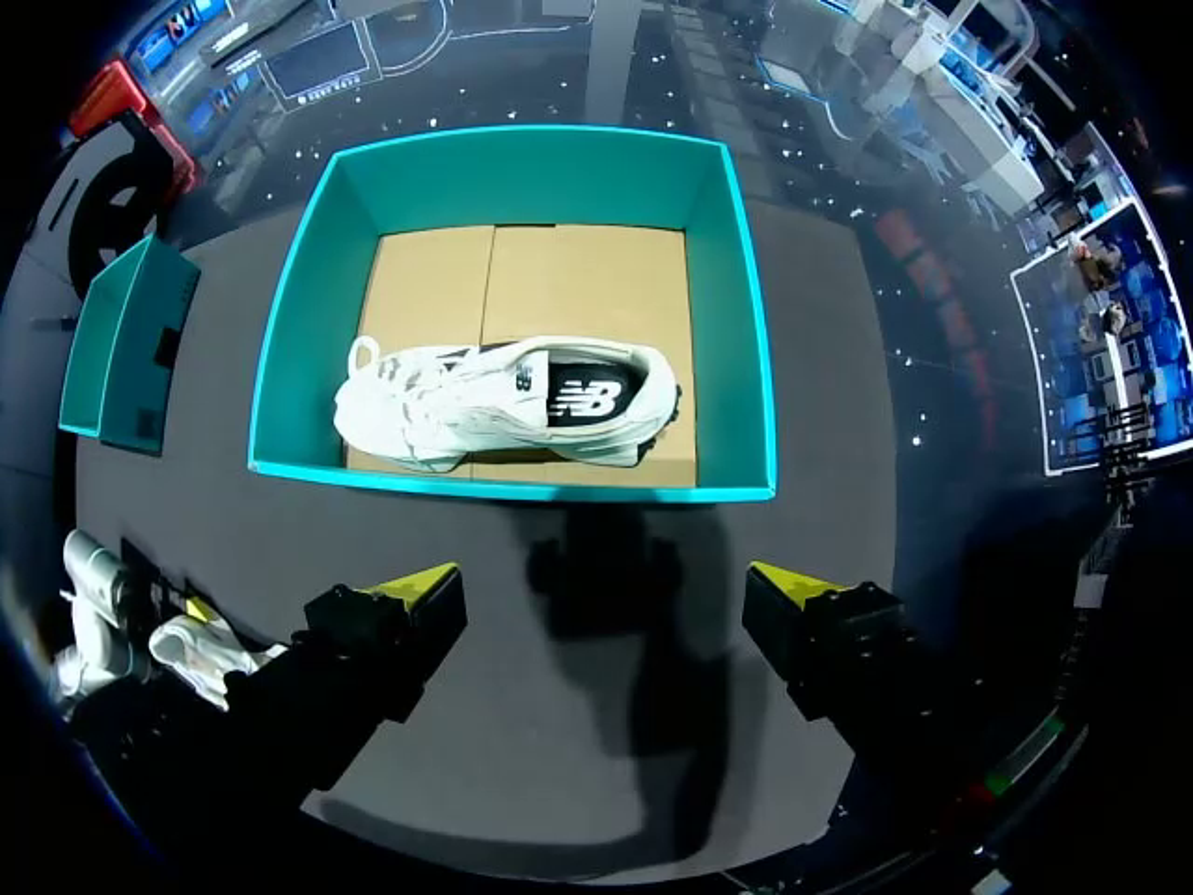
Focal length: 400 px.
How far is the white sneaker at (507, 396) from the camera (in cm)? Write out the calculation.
Physical span ~ 7.3 cm
Edge pixels: (507, 344), (508, 450)
Apparent span = sqrt((508 - 507)**2 + (450 - 344)**2) = 106 px
Depth = focal length * physical span / apparent span = 400 * 7.3 / 106 = 27.5 cm
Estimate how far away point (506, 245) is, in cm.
38.3
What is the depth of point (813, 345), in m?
0.408
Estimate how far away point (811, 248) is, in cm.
43.3
